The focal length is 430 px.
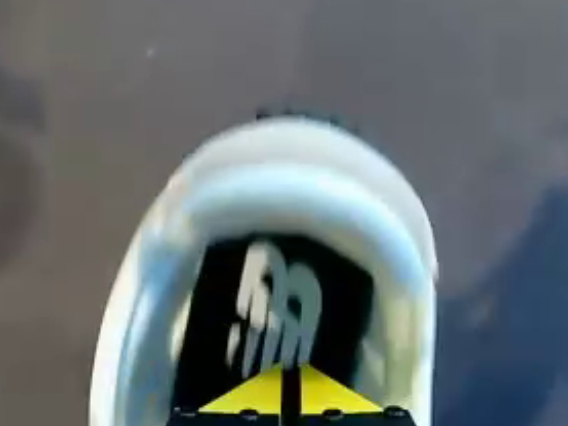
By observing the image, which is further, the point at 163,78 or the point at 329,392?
the point at 163,78

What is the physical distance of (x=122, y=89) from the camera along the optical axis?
0.591 feet

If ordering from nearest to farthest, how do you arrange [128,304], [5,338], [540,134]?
[128,304], [5,338], [540,134]

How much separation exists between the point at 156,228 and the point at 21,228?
0.382ft

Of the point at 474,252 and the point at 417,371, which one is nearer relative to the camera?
the point at 417,371

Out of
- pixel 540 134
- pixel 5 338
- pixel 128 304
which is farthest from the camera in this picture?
pixel 540 134

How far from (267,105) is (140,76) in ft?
0.20

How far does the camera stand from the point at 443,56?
0.19m

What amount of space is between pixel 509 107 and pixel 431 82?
0.148ft

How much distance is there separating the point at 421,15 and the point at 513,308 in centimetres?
15.3

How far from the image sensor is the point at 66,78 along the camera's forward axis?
178 millimetres

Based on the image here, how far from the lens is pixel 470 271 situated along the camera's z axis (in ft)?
0.61

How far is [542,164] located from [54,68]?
24.8 cm

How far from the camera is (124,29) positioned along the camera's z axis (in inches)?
7.16

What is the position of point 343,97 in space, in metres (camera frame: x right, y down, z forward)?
(0.026, -0.052, 0.187)

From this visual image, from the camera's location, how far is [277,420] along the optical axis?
3.38 inches

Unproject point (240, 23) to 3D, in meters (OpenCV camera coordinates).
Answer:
(-0.020, -0.088, 0.186)

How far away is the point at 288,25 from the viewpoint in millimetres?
187

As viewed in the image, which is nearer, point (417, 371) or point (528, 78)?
point (417, 371)

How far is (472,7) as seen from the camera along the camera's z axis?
0.643 ft

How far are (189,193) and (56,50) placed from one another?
0.14 metres

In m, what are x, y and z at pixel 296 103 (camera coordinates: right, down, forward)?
(0.005, -0.048, 0.185)

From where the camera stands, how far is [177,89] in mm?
182
